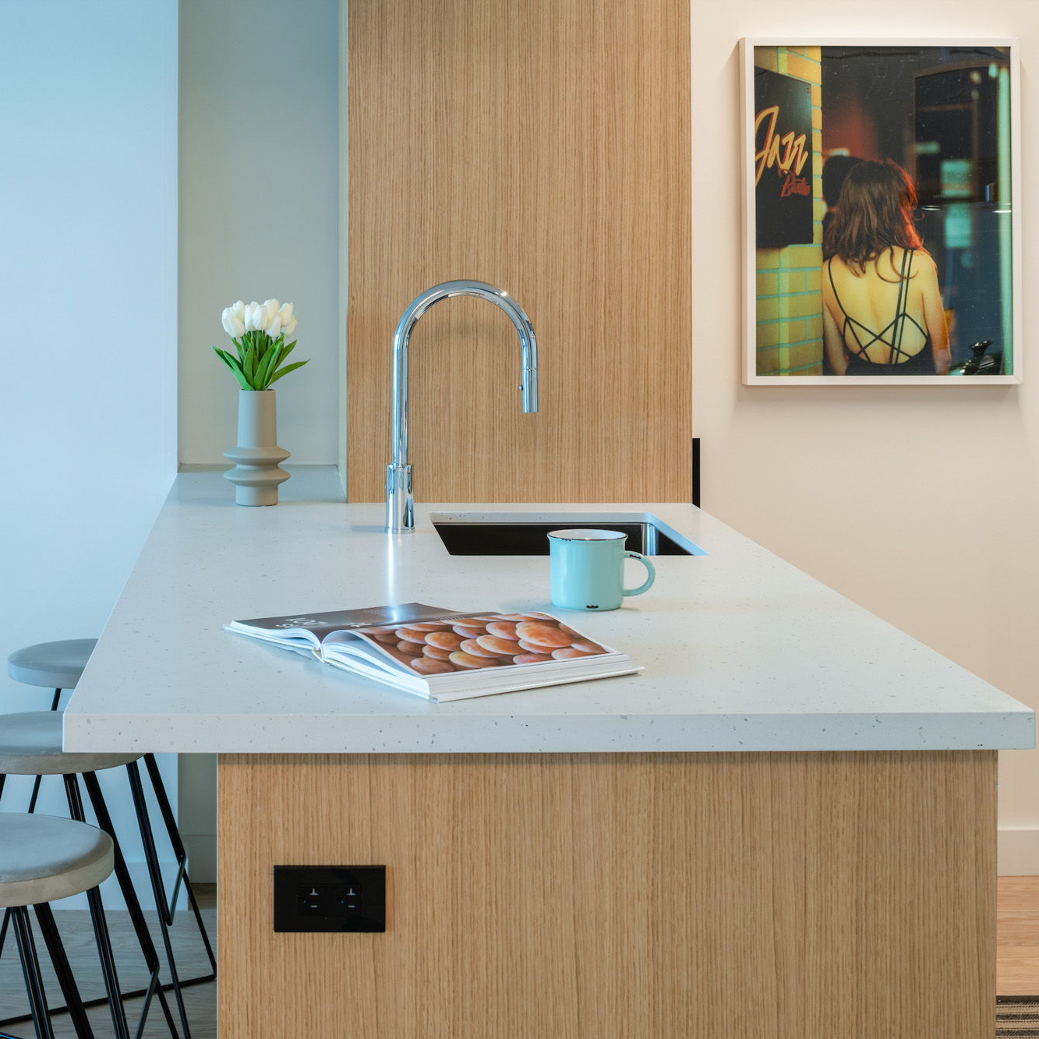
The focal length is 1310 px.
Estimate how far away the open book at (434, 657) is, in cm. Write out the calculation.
Edge pixels: (228, 629), (631, 663)
Physical size ≈ 36.0 cm
Size in the image = √((631 − 228)² + (663 − 629)²) = 404 px
Depth = focal length × physical size ÷ size in the image = 1310 × 36.0 ÷ 404 = 116.7 cm
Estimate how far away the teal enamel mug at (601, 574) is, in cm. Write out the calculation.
Edge pixels: (550, 569), (655, 570)
Physical size ≈ 11.9 cm
Size in the image = √((655 − 550)² + (570 − 569)²) = 105 px
Depth = focal length × physical size ÷ size in the image = 1310 × 11.9 ÷ 105 = 148.5 cm
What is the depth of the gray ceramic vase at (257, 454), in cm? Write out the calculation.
Edge pixels: (257, 391), (257, 505)
Physical size ≈ 21.0 cm
Size in the image = 505 − 391 = 114 px
Depth = focal length × physical size ÷ size in the image = 1310 × 21.0 ÷ 114 = 241.3 cm
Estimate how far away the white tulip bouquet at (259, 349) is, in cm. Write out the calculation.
Edge pixels: (214, 347), (294, 347)
Physical size ≈ 14.9 cm
Size in the image = 294 − 214 = 80 px
Depth = focal length × physical size ÷ size in the image = 1310 × 14.9 ÷ 80 = 244.0 cm
